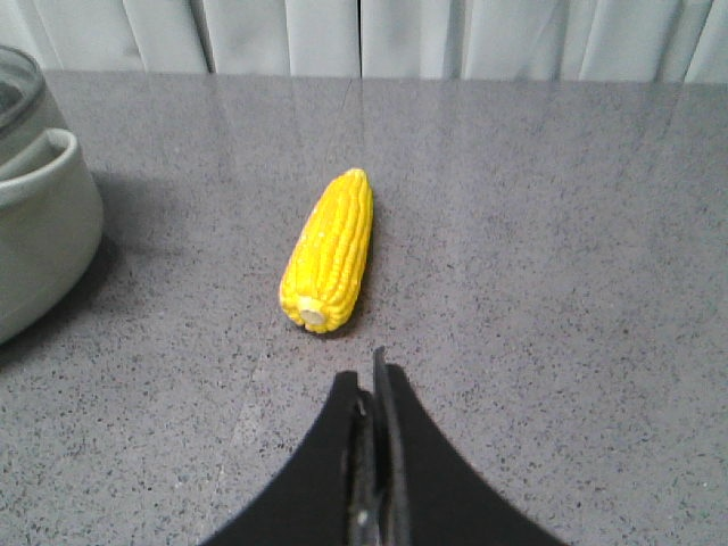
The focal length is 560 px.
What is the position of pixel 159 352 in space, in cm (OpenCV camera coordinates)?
(-13.3, 6.1, 37.4)

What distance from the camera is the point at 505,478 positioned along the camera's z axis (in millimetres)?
300

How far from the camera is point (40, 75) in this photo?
37.9 centimetres

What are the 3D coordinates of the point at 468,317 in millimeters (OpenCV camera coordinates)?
(75, 40, 389)

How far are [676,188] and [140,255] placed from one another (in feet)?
1.524

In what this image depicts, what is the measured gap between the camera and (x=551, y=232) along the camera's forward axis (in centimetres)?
45.9

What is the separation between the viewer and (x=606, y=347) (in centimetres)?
36.5

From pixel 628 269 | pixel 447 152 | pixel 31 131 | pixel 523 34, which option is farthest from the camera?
pixel 523 34

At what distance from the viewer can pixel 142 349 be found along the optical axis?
1.234 feet

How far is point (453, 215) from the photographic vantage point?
483 millimetres

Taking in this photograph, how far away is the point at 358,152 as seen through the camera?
0.571m

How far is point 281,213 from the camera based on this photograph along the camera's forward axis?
1.612 feet

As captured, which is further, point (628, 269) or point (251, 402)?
point (628, 269)

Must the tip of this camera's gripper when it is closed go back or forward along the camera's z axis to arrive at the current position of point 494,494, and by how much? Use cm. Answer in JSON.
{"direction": "back", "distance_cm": 4.6}

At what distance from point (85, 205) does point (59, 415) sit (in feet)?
0.472

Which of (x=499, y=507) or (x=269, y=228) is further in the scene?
(x=269, y=228)

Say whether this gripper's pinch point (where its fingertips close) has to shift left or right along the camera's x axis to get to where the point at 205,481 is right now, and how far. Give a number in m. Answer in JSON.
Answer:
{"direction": "left", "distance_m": 0.086}

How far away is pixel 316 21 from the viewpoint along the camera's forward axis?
67.8 cm

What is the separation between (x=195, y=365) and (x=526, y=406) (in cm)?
20.8

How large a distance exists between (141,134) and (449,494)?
24.27 inches

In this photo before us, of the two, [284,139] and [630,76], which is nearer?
[284,139]

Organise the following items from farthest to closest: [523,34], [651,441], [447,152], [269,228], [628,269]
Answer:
1. [523,34]
2. [447,152]
3. [269,228]
4. [628,269]
5. [651,441]

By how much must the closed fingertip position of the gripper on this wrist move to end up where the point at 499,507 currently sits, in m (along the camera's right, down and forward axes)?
(0.014, -0.002, -0.049)

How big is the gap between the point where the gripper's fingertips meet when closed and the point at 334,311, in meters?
0.242

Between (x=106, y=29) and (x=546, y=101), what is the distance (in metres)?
0.549

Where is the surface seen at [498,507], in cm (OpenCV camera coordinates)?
(1.7, 3.0, 6.8)

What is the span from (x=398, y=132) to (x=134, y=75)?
1.240ft
